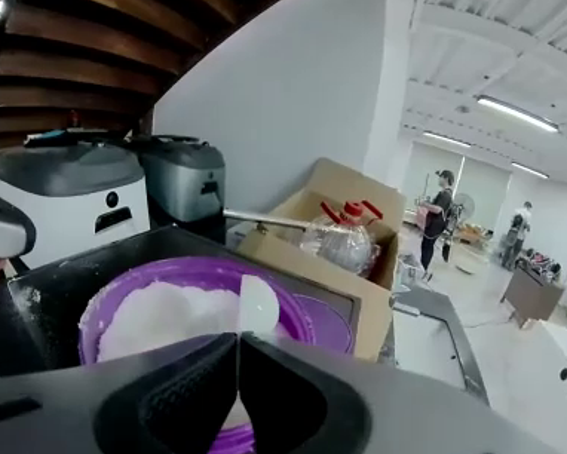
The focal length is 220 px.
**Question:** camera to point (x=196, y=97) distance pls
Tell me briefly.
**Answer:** Around 56.0 inches.

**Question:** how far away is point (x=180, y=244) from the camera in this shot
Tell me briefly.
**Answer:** The camera is 22.1 inches from point (x=180, y=244).

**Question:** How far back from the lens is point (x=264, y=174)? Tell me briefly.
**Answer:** Roughly 58.6 inches.

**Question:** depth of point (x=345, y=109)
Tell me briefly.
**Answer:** Maybe 48.7 inches.

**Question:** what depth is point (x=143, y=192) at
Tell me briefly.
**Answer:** Around 29.1 inches.

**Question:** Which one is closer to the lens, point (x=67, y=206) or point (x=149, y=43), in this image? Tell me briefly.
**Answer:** Point (x=67, y=206), it seems.

